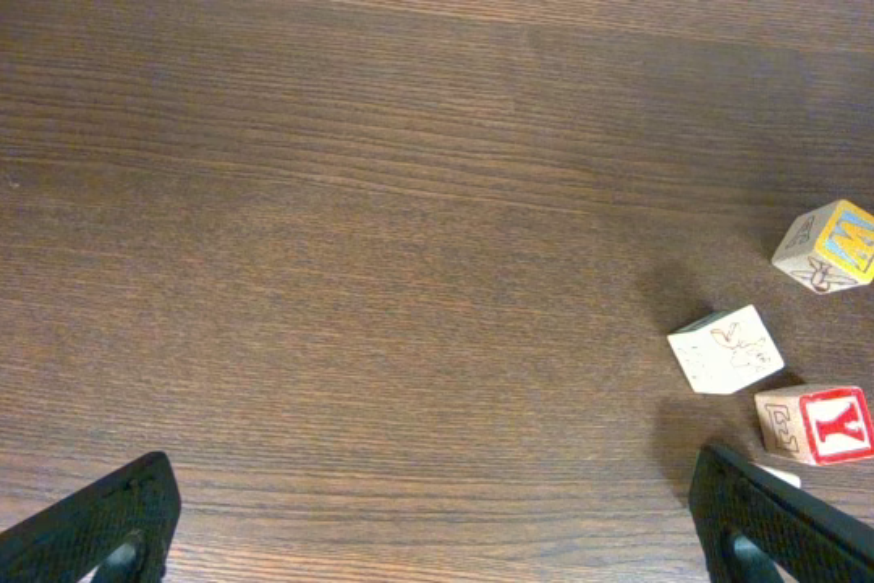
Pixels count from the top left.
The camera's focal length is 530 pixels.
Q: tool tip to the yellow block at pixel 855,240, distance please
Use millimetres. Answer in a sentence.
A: Right now, the yellow block at pixel 855,240 is 248 mm from the gripper tips.
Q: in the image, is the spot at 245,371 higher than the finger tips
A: Yes.
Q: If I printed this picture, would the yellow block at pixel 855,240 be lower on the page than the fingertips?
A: No.
